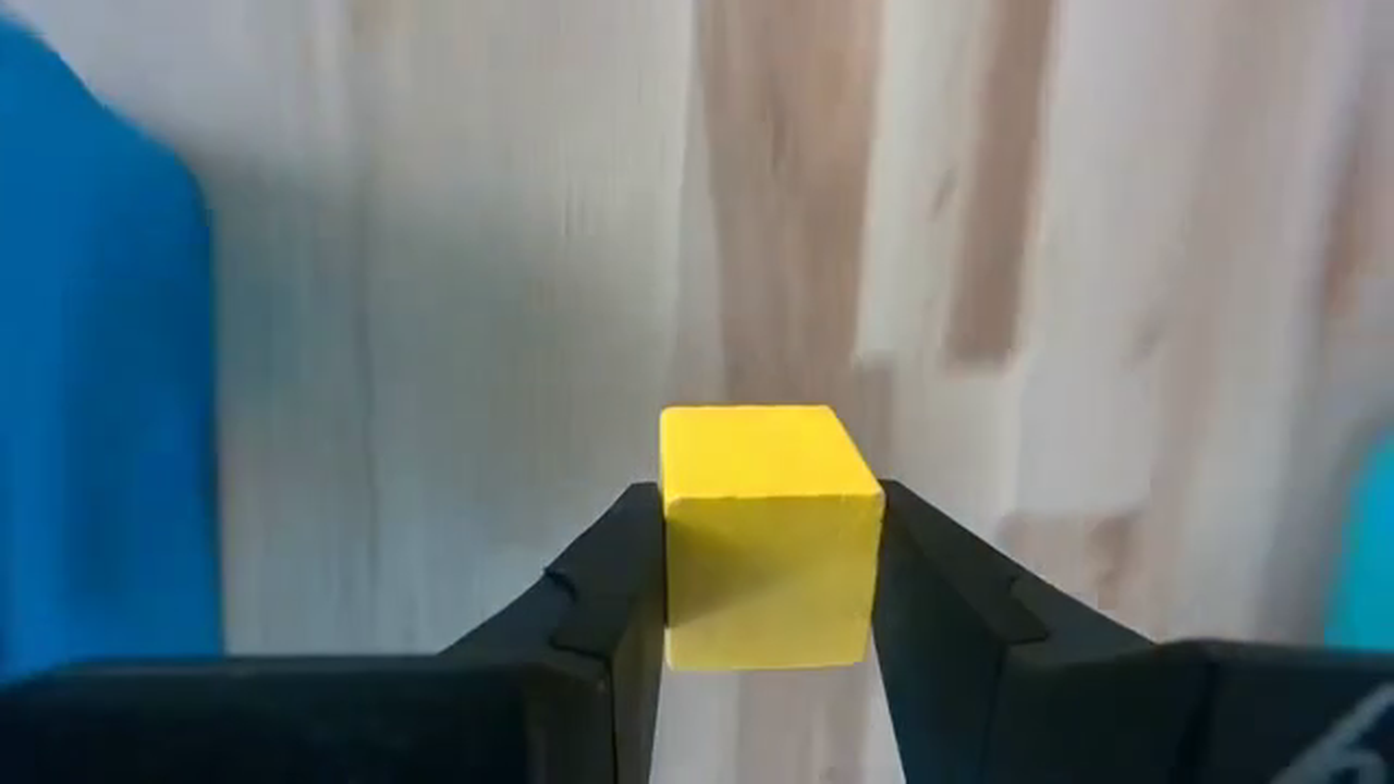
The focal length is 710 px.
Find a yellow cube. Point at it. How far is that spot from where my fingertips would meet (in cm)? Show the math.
Where the fingertips would meet: pixel (767, 521), depth ≈ 11.0 cm
Yellow cube: pixel (772, 488), depth ≈ 9.5 cm
Ahead = object depth - fingertip depth = 9.5 - 11.0 = -1.5 cm
Right of the fingertips ≈ -0.1 cm
Down from the fingertips ≈ -0.7 cm
Total distance = √(ahead² + right² + down²) = √((-1.5)² + (-0.1)² + (-0.7)²) = 1.7 cm
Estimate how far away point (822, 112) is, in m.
0.158
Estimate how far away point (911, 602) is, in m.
0.081
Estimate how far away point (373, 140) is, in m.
0.142
